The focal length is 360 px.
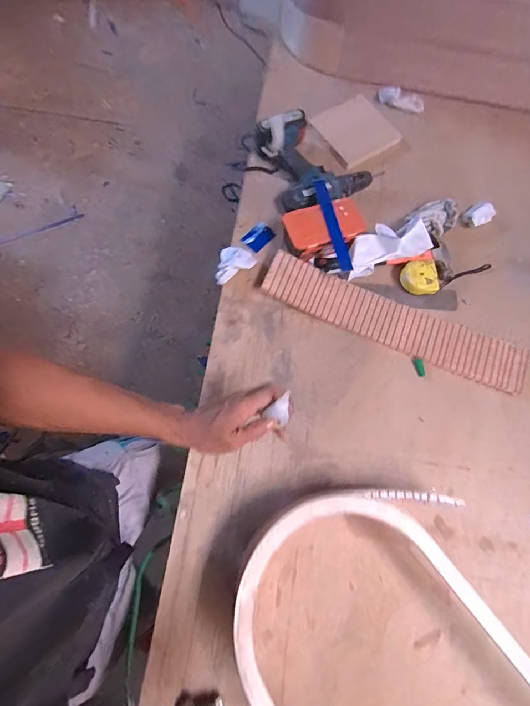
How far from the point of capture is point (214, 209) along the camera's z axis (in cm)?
165.2

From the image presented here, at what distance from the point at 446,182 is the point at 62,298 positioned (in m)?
1.435

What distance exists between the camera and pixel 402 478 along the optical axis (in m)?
0.601

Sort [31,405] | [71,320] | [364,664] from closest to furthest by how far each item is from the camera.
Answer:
[31,405] < [364,664] < [71,320]

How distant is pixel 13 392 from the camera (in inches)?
14.96

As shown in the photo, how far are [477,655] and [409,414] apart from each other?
0.357 meters

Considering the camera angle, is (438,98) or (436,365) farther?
(438,98)

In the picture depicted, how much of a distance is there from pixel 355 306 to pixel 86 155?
1.706 m

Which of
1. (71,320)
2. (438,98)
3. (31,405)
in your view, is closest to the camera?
(31,405)

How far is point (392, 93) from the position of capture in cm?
83.8

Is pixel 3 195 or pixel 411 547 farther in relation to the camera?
pixel 3 195

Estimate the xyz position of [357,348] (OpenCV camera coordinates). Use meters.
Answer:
(0.170, -0.008, 0.666)

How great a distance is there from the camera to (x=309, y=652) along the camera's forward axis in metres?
0.525

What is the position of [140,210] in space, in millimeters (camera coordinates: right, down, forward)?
(-574, -659, 1672)

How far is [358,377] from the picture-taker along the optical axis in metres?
0.652

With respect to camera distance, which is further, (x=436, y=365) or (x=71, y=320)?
(x=71, y=320)

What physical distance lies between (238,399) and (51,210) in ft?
5.378

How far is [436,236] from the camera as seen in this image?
2.412 ft

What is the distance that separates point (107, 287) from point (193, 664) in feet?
4.516

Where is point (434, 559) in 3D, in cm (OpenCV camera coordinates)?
(21.5, 26.3, 46.0)

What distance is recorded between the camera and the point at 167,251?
1607 mm

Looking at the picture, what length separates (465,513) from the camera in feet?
1.953

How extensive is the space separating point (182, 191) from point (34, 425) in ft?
5.042
